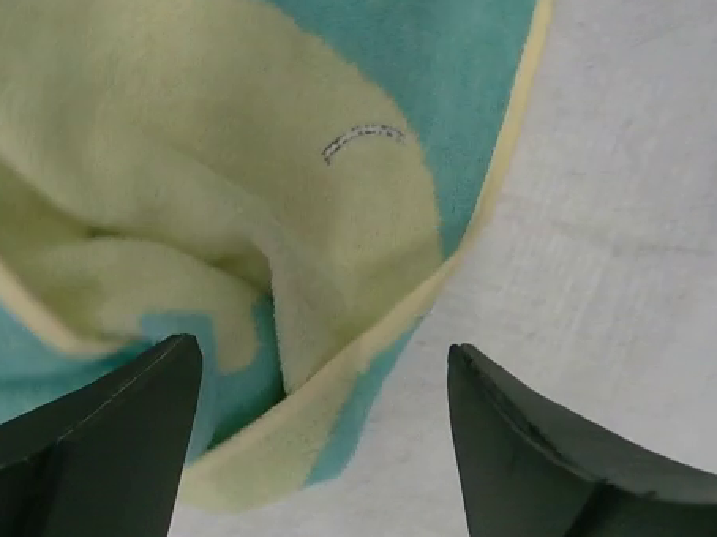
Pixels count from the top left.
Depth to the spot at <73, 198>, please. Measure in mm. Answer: 186 millimetres.
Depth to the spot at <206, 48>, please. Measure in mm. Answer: 189 millimetres.
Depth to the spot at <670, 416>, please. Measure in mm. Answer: 273 millimetres.
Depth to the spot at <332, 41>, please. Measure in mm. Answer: 198 millimetres.
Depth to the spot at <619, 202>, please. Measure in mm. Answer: 238 millimetres.
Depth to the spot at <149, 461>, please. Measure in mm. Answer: 114 millimetres.
